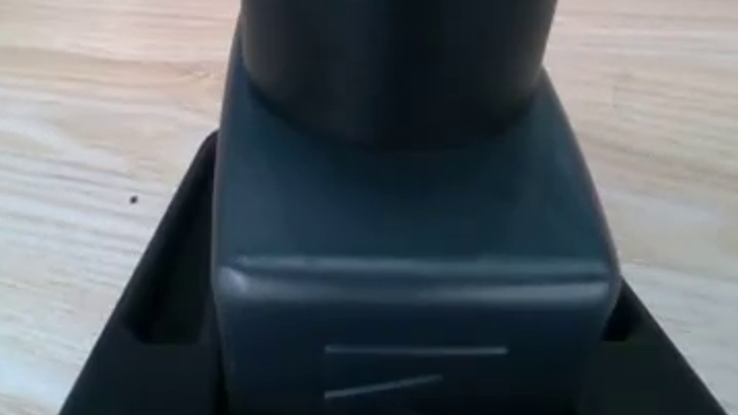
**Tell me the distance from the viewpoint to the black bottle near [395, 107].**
2.8 in.

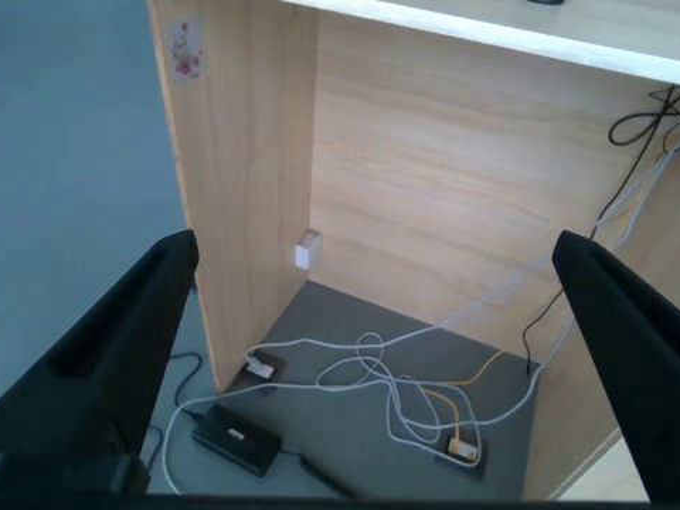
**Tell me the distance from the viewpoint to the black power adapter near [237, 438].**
41.6 in.

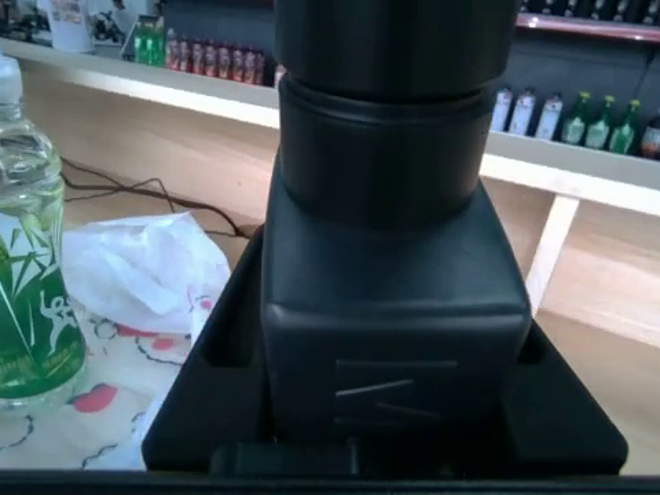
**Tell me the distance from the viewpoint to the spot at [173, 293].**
15.7 in.

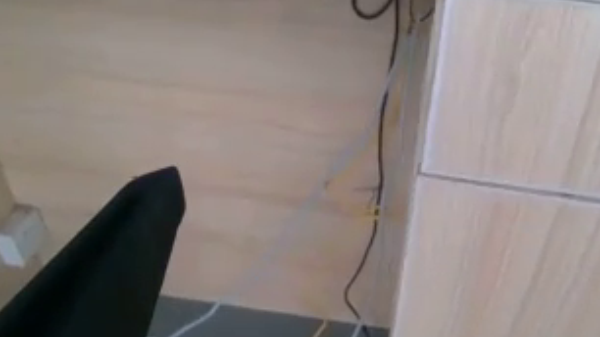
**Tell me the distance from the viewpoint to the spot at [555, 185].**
15.0 in.

